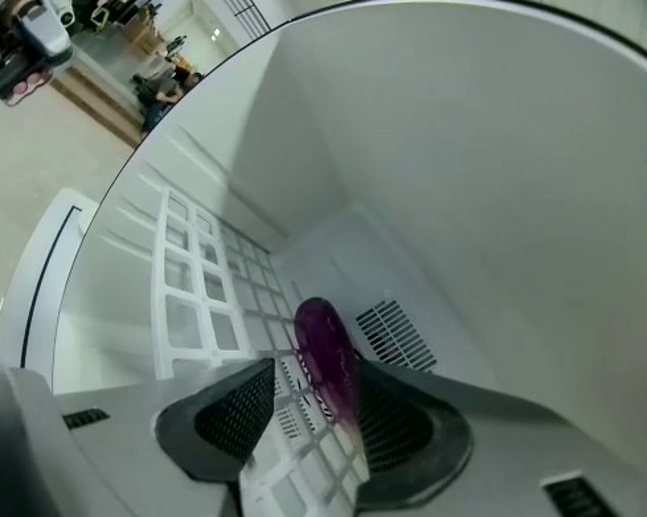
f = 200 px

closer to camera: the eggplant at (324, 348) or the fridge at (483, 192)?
fridge

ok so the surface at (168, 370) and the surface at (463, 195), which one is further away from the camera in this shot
surface at (463, 195)

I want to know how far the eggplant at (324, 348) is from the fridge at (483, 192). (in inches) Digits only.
6.1

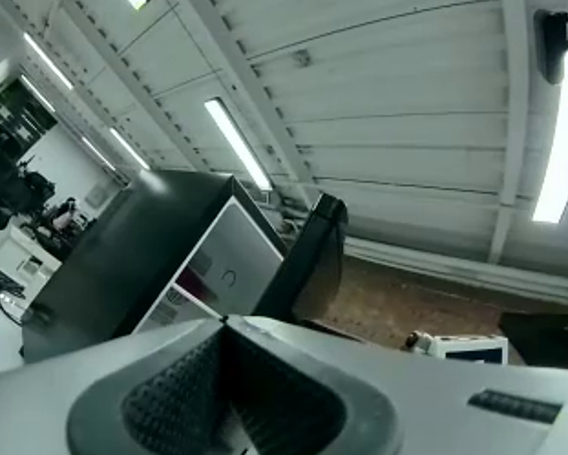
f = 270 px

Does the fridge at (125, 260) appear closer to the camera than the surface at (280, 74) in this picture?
Yes

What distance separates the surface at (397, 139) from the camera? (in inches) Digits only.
88.4

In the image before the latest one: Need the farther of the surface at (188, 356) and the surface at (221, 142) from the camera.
surface at (221, 142)

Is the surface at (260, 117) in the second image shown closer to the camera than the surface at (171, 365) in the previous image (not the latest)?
No

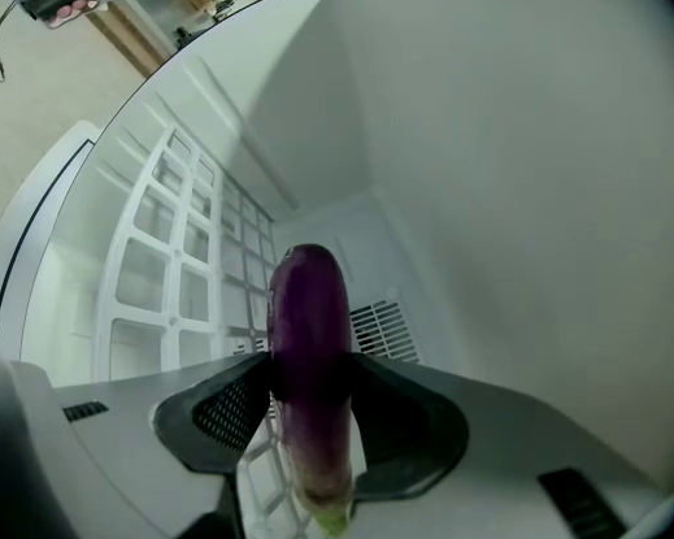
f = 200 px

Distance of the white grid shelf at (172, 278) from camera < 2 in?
No

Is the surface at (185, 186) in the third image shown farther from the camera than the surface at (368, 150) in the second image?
No

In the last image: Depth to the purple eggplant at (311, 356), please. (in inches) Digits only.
3.5

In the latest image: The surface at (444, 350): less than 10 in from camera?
Yes

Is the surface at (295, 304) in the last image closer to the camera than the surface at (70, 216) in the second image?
Yes

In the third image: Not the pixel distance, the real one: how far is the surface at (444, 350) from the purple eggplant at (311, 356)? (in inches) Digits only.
5.1

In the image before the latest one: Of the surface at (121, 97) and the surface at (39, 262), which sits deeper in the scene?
surface at (121, 97)

